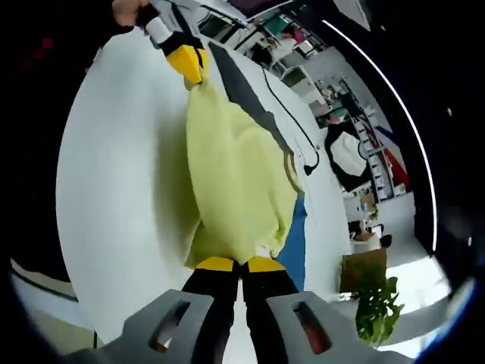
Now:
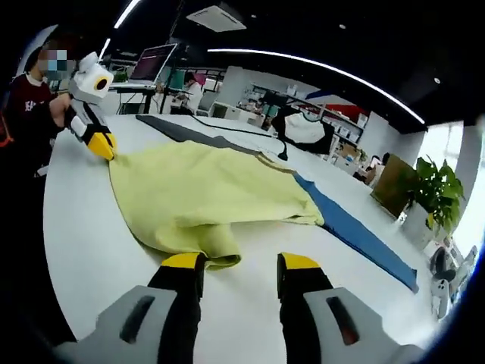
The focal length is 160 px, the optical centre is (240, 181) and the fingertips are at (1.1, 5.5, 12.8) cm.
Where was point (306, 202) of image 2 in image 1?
[284, 229]
